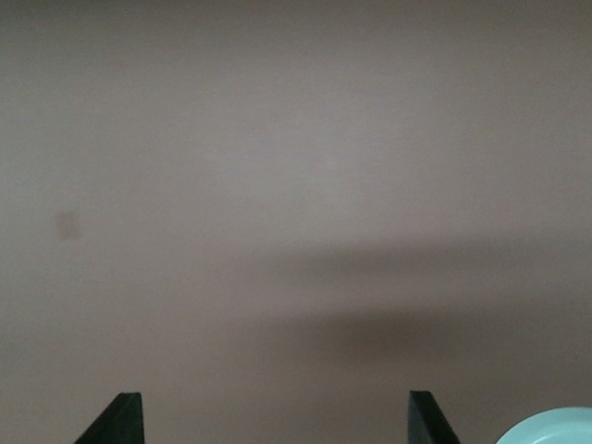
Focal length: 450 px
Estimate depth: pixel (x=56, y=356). 479 mm
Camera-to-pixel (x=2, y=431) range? 495 mm
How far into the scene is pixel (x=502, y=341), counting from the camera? 422 mm
